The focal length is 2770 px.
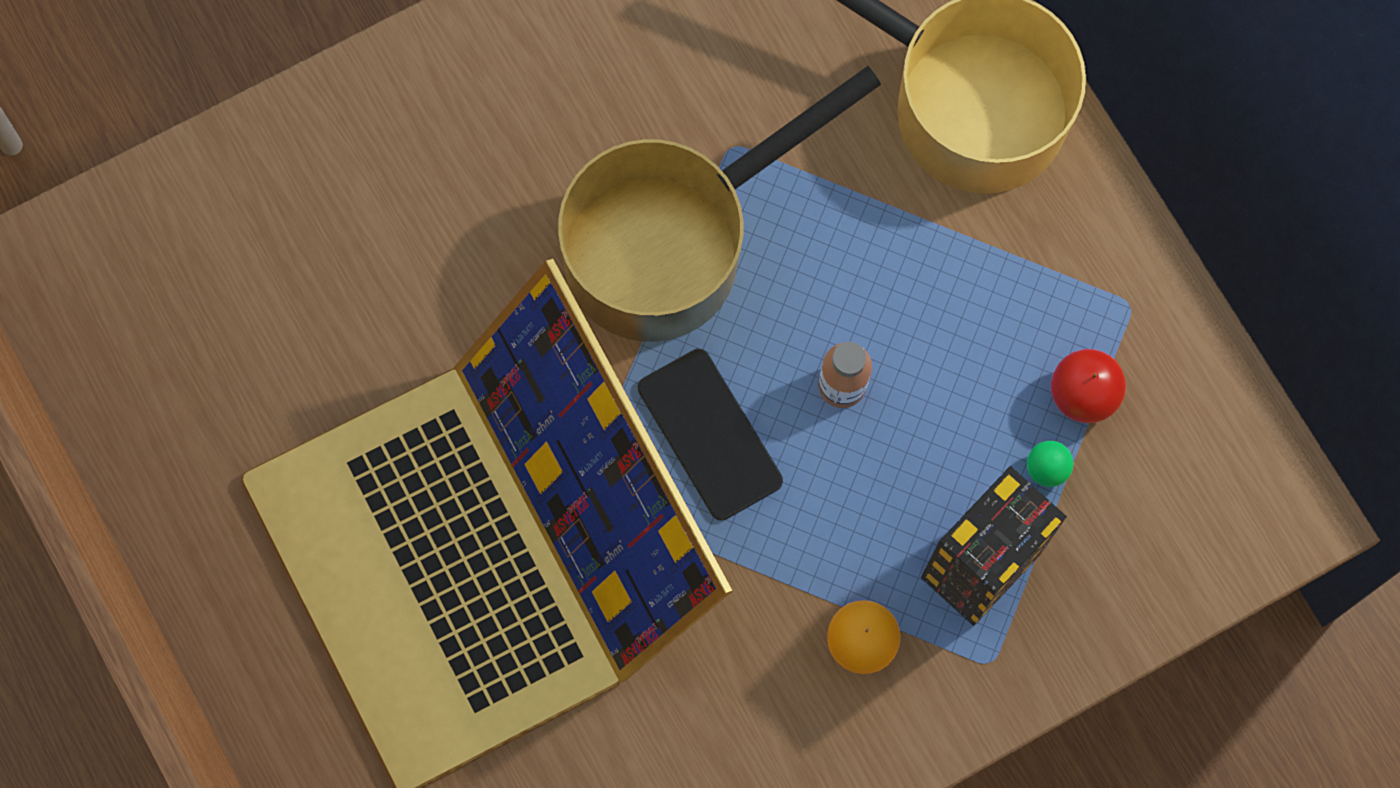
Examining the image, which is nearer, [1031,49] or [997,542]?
[997,542]

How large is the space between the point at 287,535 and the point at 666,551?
375mm

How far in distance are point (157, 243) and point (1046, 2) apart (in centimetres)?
118.6

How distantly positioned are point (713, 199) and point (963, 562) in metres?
0.458

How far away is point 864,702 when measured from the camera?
2525mm

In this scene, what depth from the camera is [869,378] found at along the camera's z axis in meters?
2.546

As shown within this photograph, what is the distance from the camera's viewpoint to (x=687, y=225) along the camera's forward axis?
2.634 meters

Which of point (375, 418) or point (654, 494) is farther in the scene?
point (375, 418)

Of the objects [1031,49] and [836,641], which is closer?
[836,641]

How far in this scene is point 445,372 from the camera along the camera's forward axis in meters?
2.586

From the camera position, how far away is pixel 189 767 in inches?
81.54

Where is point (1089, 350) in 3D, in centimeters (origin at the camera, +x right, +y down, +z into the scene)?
(36.0, -4.0, 256.4)

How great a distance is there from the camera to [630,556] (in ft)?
8.028

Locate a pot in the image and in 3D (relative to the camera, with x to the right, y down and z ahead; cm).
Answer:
(669, 225), at (-2.9, -16.0, 263.4)

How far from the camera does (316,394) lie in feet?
8.493

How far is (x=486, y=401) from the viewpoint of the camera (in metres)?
2.558

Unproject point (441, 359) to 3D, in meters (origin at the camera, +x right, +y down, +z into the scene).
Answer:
(-0.243, -0.032, 2.600)

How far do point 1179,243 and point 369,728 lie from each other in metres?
0.890

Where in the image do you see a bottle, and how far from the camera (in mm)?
(845,375), 2514 mm
